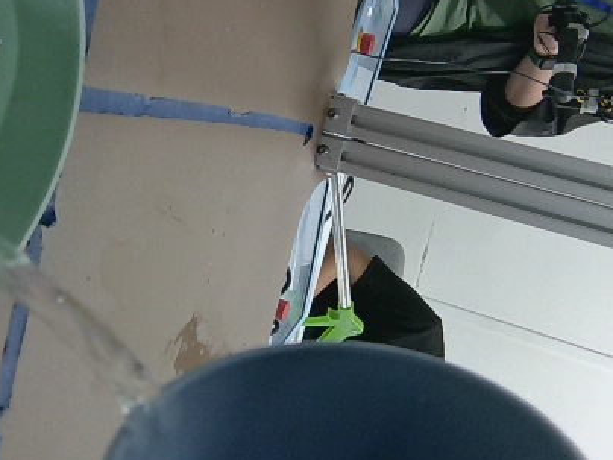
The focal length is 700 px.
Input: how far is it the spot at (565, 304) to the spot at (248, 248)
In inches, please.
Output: 86.3 in.
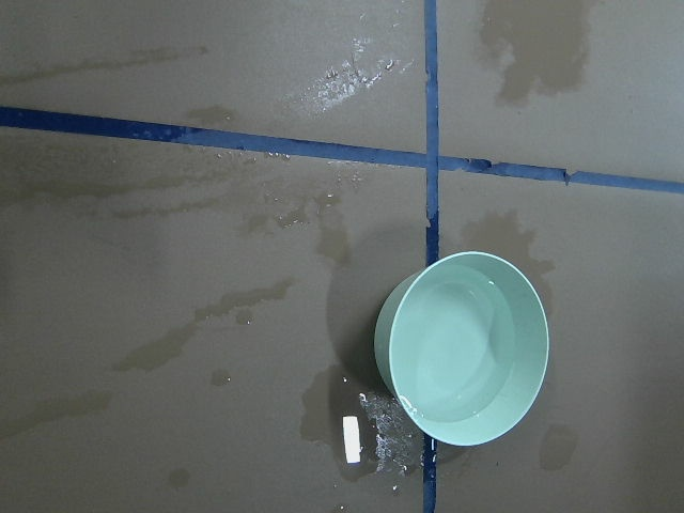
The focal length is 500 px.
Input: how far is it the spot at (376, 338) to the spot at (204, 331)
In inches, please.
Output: 4.2 in.
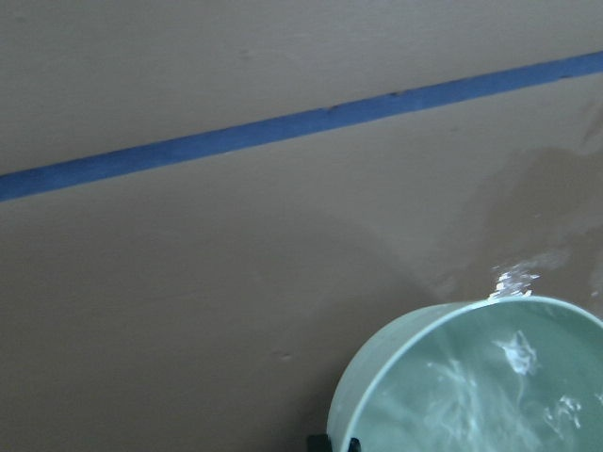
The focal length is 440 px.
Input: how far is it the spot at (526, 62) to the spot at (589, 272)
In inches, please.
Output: 4.2 in.
